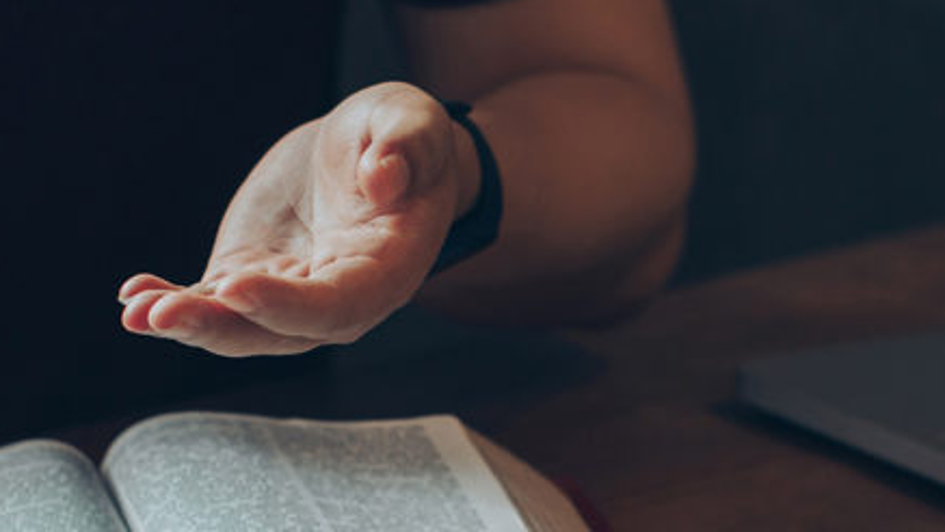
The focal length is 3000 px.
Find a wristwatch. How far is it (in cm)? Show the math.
Position in the image: (481, 210)
Opposite edges: (468, 107), (468, 256)
Span in pixels = 256 - 107 = 149 px
Physical span ≈ 5.1 cm
Distance = focal length * physical span / span in pixels = 3000 * 5.1 / 149 = 102.7 cm
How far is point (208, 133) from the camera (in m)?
1.232
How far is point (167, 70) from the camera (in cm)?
120.8
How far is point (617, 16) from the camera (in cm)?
120.1
